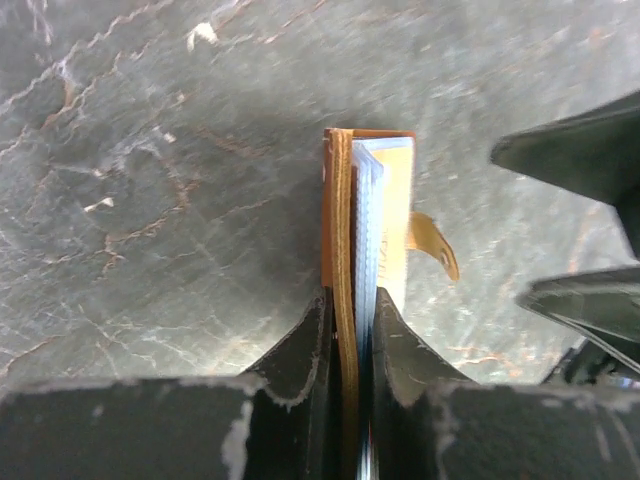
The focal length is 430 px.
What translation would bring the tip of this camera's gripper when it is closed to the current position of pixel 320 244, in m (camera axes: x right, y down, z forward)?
(-0.011, -0.017, 0.061)

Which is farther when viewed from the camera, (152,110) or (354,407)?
(152,110)

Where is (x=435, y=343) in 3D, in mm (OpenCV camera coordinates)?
(75, 67, 273)

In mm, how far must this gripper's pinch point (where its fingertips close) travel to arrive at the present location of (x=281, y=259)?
59

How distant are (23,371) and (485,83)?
0.886ft

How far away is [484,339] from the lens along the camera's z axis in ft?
1.003

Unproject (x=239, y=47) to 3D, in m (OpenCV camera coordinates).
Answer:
(-0.031, -0.076, 0.173)

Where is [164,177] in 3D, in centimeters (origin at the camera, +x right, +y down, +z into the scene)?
(-5.7, -2.3, 16.5)

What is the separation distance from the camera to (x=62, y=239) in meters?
0.150

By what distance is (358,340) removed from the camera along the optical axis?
0.319ft

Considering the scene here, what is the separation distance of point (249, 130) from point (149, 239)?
0.191 feet

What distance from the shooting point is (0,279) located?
143 millimetres

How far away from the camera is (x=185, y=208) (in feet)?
0.561

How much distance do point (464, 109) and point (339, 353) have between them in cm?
20.9

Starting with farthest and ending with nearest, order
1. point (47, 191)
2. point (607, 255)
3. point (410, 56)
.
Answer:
point (607, 255) > point (410, 56) > point (47, 191)

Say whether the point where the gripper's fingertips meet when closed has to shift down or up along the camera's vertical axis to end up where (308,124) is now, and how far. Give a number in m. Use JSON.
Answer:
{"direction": "up", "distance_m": 0.071}

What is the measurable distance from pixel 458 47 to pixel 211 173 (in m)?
0.165

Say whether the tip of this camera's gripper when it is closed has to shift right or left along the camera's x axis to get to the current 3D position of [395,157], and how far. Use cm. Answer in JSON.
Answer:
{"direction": "right", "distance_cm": 1.9}

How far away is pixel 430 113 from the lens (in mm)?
239

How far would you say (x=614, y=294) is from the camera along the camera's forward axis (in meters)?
0.133

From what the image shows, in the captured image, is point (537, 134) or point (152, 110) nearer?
point (152, 110)

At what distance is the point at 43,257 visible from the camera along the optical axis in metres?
0.148

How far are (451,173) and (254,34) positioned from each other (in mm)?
140

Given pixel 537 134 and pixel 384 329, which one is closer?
pixel 384 329

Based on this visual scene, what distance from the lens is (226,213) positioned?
18.1 cm

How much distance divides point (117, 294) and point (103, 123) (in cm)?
6.0

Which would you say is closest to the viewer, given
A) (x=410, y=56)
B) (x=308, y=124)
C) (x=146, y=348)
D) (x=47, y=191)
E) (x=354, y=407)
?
(x=354, y=407)
